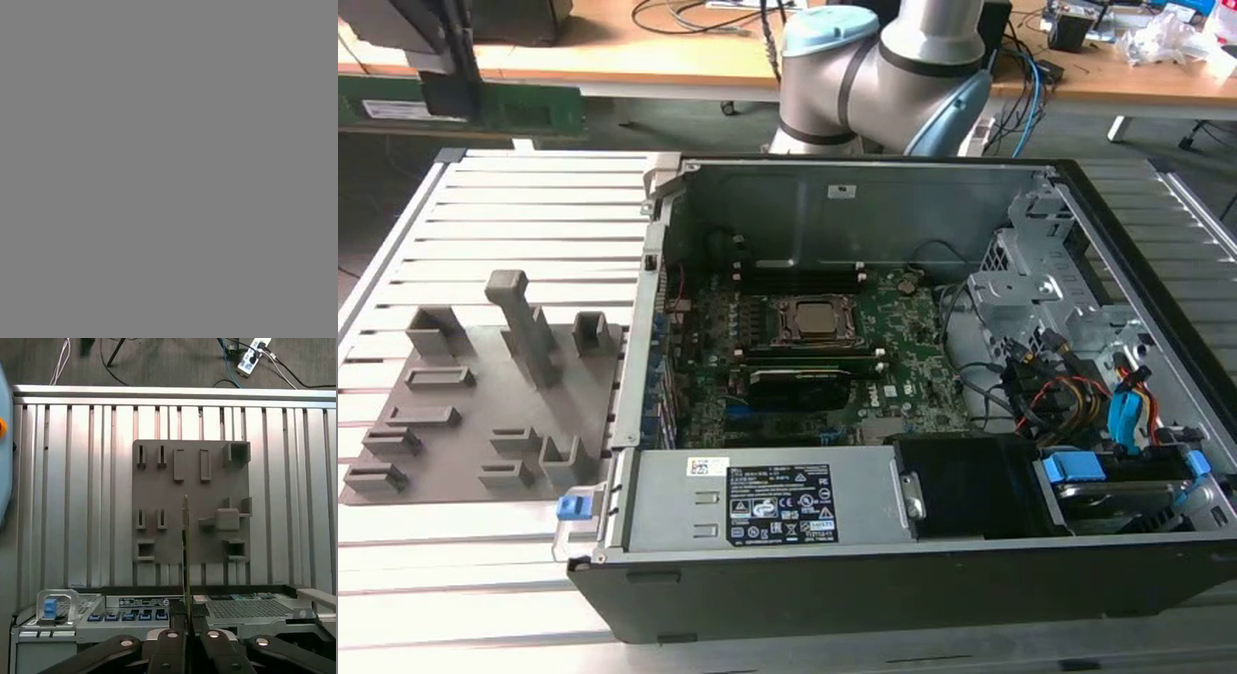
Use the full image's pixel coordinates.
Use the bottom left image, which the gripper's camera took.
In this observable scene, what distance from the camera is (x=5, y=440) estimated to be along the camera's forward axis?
0.452 m

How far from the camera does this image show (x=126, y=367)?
1390mm

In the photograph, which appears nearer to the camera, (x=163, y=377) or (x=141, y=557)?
(x=141, y=557)

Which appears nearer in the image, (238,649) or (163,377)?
(238,649)

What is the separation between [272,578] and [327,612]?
153mm

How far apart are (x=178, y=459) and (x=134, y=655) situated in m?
0.408

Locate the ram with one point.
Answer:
[185, 549]

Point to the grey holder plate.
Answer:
[192, 503]

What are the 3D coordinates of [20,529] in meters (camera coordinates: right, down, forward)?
(-0.257, 0.041, 0.479)

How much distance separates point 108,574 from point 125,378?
3.888 feet

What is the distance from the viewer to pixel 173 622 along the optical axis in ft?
0.467

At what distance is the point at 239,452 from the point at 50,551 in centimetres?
37.2

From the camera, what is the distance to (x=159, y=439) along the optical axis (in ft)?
1.666

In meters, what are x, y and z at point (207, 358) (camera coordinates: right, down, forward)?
(0.198, -0.749, 1.409)

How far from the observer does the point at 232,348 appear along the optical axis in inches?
54.39

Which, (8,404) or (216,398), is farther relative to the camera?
(216,398)

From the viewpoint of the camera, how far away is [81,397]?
0.513 meters

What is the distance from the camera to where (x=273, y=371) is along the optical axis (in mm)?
1423

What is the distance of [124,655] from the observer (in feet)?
0.328
